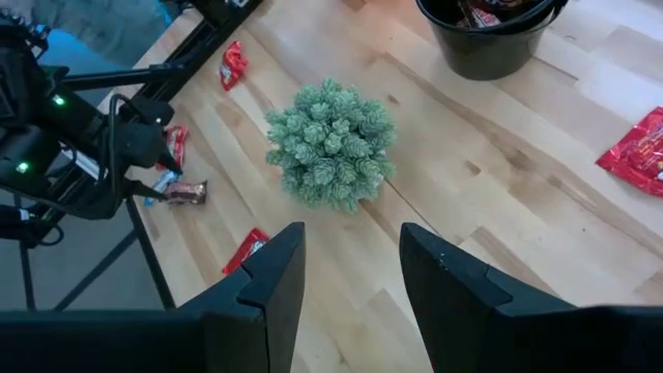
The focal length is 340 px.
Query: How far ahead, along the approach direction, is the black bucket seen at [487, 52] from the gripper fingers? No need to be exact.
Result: Roughly 0.28 meters ahead of the tips.
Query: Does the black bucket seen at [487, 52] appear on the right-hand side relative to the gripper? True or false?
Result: True
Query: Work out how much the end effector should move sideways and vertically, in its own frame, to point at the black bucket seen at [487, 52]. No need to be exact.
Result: It's 0.15 meters right and 0.06 meters up in the gripper's frame.
